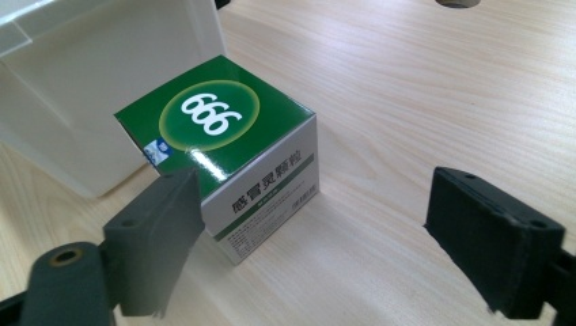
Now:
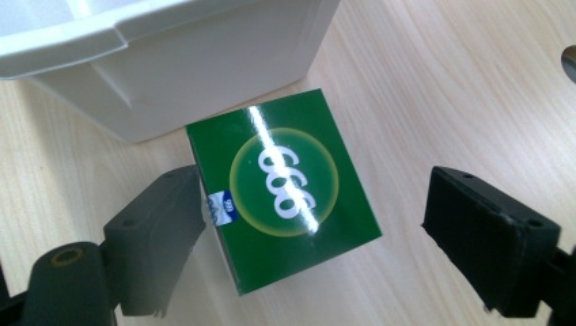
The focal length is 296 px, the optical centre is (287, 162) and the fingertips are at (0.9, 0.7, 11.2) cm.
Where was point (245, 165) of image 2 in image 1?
[170, 115]
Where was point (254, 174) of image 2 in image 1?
[180, 118]
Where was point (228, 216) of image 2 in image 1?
[165, 154]
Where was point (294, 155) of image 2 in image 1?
[212, 95]
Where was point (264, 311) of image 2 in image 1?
[274, 291]
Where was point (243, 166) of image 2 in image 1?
[169, 117]
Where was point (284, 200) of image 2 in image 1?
[212, 124]
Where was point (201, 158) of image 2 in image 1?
[131, 126]
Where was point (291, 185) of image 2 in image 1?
[215, 112]
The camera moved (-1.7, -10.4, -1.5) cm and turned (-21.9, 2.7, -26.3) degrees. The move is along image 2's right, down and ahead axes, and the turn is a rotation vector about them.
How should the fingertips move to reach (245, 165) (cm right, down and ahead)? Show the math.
Match in image 1: (170, 115)
Lens distortion: small
Without the rotation = (170, 115) rotated by (21.9, -2.7, 26.3) degrees = (199, -79)
Disparity in y = -79 - 165 = -244 px
Pixels from centre = -79 - 162 = -241 px
Depth = (focal length * move down - pixels from centre * move ahead) / disparity = (296 * (-10.4) - (-241) * (-1.5)) / (-244) = (-3078.4 - 361.5) / (-244) = -3439.9 / (-244) = 14.1 cm
Right of the camera = (x - centre x) * depth / focal length = (245 - 287) * 14.1 / 296 = -2.0 cm
Down from the camera = (y - centre y) * depth / focal length = (165 - 162) * 14.1 / 296 = 0.1 cm
From the fingertips = (right, down, depth) - fingertips = (-2.0, 0.1, 14.1) - (0.9, 0.7, 11.2) = (-2.9, -0.6, 2.9) cm
Between the fingers? no
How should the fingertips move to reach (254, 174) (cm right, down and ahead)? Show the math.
Match in image 1: (180, 118)
Lens distortion: small
Without the rotation = (180, 118) rotated by (21.9, -2.7, 26.3) degrees = (209, -69)
Disparity in y = -69 - 174 = -243 px
Pixels from centre = -69 - 162 = -231 px
Depth = (focal length * move down - pixels from centre * move ahead) / disparity = (296 * (-10.4) - (-231) * (-1.5)) / (-243) = (-3078.4 - 346.5) / (-243) = -3424.9 / (-243) = 14.1 cm
Right of the camera = (x - centre x) * depth / focal length = (254 - 287) * 14.1 / 296 = -1.6 cm
Down from the camera = (y - centre y) * depth / focal length = (174 - 162) * 14.1 / 296 = 0.6 cm
From the fingertips = (right, down, depth) - fingertips = (-1.6, 0.6, 14.1) - (0.9, 0.7, 11.2) = (-2.5, -0.1, 2.9) cm
Between the fingers? no
